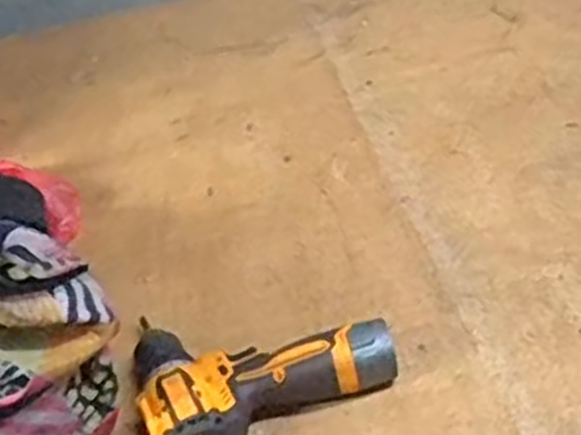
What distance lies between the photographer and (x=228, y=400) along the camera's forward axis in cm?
67.9

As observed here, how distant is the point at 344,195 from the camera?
89.7cm

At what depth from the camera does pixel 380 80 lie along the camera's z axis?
1027mm

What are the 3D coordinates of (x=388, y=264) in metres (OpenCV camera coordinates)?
(0.099, 0.046, 0.816)

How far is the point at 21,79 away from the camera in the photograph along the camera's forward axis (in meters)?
1.130

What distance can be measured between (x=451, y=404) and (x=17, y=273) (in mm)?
355

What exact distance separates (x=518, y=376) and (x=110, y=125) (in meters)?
0.593

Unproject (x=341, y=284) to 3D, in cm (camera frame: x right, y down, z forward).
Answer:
(5.2, 6.5, 80.8)

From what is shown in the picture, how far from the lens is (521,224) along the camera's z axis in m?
0.824

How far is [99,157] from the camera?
1012mm

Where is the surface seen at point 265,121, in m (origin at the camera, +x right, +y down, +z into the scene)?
(-0.025, -0.113, 1.005)

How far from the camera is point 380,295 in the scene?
31.06 inches

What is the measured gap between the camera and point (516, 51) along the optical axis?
102.6 centimetres

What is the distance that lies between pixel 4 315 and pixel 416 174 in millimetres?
469

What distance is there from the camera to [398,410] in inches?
27.46

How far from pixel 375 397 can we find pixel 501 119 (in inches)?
15.35

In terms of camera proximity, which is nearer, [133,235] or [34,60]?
[133,235]

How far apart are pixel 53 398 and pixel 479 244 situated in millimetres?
412

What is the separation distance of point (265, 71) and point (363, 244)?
0.330 metres
